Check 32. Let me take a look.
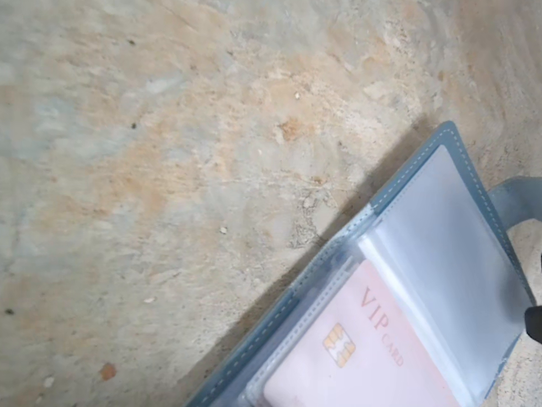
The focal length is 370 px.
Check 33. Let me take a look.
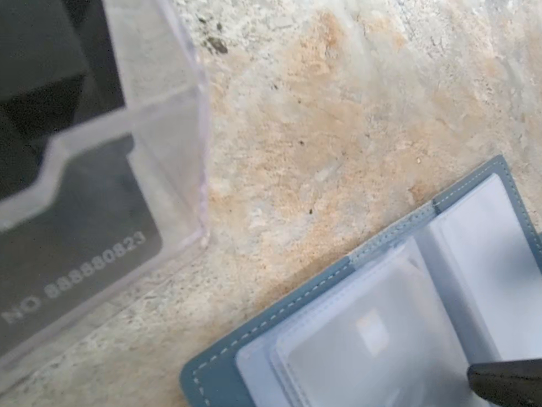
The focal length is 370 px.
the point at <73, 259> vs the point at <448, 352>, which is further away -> The point at <448, 352>
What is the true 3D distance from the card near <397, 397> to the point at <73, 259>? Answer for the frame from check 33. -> 88 mm
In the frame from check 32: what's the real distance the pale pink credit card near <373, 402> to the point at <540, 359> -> 148 mm
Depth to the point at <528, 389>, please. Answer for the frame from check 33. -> 87 mm
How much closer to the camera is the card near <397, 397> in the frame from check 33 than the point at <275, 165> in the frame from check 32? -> 29 mm
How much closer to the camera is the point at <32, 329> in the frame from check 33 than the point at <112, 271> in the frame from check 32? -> 26 mm
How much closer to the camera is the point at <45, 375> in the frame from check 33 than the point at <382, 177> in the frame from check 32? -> 69 mm
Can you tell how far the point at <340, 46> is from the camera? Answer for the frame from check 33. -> 142 mm
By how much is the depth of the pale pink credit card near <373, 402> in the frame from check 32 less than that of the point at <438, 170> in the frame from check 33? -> 33 mm
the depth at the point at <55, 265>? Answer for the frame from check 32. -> 95 mm
